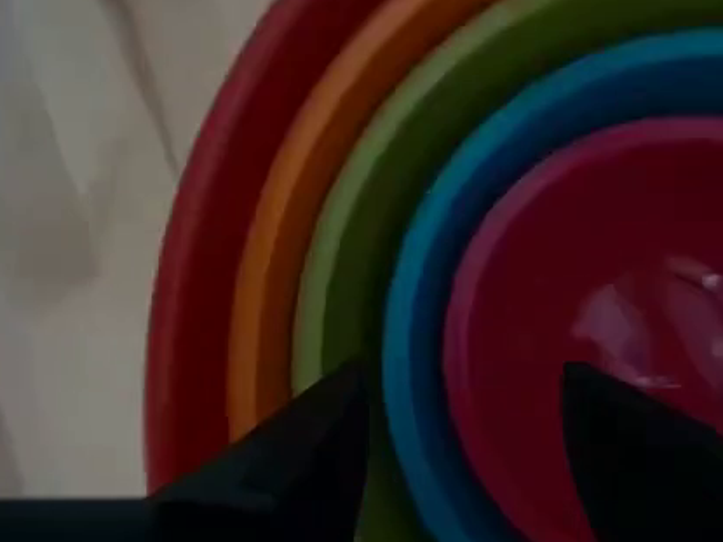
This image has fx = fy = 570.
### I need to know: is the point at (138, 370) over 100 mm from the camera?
Yes

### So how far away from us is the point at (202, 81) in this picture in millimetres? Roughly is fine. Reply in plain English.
Seen from the camera, the point at (202, 81) lies at a depth of 268 mm.

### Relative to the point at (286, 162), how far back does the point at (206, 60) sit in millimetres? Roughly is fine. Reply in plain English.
The depth gap between the point at (286, 162) and the farther point at (206, 60) is 143 mm.

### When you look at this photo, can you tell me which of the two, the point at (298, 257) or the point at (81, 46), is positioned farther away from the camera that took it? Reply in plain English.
Of the point at (298, 257) and the point at (81, 46), the more remote from the camera is the point at (81, 46).

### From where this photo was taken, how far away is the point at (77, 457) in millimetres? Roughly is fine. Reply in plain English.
The camera is separated from the point at (77, 457) by 248 mm.

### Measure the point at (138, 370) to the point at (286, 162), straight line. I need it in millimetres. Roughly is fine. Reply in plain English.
The vector from the point at (138, 370) to the point at (286, 162) has a length of 158 mm.

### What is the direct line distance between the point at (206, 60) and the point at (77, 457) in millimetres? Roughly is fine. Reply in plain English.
The estimated distance from the point at (77, 457) to the point at (206, 60) is 182 mm.

